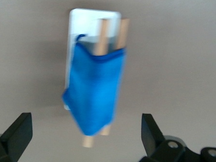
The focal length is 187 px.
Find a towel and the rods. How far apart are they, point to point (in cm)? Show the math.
Towel: at (96, 86), depth ≈ 30.8 cm
Rods: at (104, 33), depth ≈ 28.4 cm
Difference in the image plane ≈ 8.5 cm
Depth difference = 30.8 − 28.4 = 2.4 cm
Straight-line distance = √(difference in the image plane² + depth difference²) = √(8.5² + 2.4²) = 8.8 cm
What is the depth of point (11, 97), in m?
0.413
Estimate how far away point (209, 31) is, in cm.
49.5
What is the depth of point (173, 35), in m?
0.471
